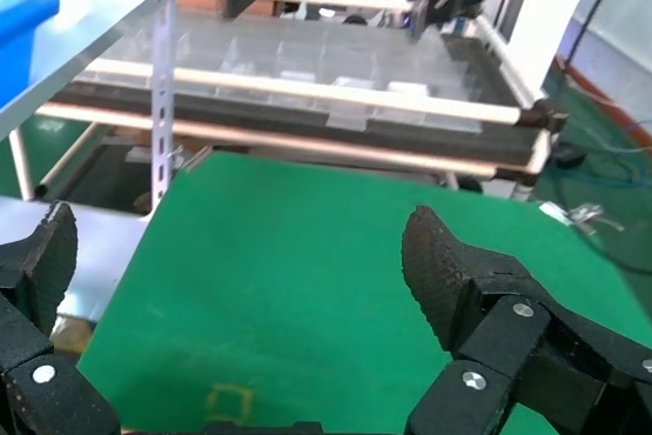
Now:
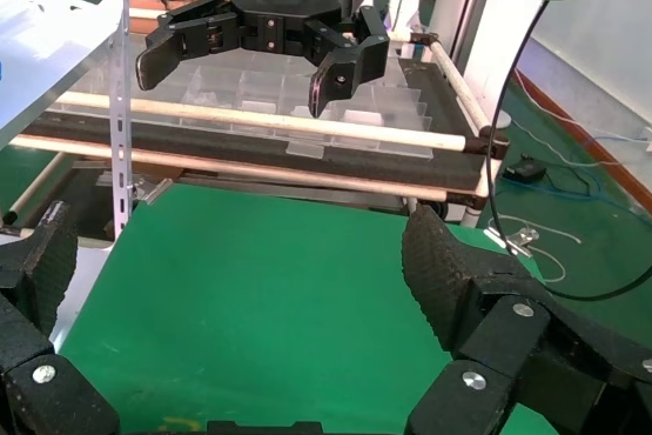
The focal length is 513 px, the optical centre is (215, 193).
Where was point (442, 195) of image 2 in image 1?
[491, 171]
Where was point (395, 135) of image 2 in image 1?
[443, 107]
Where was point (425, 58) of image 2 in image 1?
[468, 32]
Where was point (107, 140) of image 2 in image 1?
[145, 106]
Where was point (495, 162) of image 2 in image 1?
[549, 137]
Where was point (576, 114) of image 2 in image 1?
[619, 98]
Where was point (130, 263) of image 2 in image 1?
[171, 231]
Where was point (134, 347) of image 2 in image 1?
[179, 313]
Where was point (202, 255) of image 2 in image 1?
[246, 224]
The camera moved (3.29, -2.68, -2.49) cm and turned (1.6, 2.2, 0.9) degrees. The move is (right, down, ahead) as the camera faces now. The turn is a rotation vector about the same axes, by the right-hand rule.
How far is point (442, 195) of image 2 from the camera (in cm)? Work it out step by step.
In image 1: (491, 171)
Lens distortion: small
Corrected for the turn = (491, 171) rotated by (-1.6, -2.2, -0.9) degrees = (466, 182)
Shift in x = 466 - 442 = 24 px
Pixels from centre = 466 - 215 = 251 px
Depth = (focal length × move right - pixels from centre × move ahead) / shift = (513 × 3.29 - 251 × (-2.49)) / 24 = (1687.77 - (-624.99)) / 24 = 2312.76 / 24 = 96.4 cm
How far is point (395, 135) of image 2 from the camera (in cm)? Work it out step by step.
In image 1: (443, 107)
Lens distortion: small
Corrected for the turn = (443, 107) rotated by (-1.6, -2.2, -0.9) degrees = (418, 120)
Shift in x = 418 - 395 = 23 px
Pixels from centre = 418 - 215 = 203 px
Depth = (focal length × move right - pixels from centre × move ahead) / shift = (513 × 3.29 - 203 × (-2.49)) / 23 = (1687.77 - (-505.47)) / 23 = 2193.24 / 23 = 95.4 cm
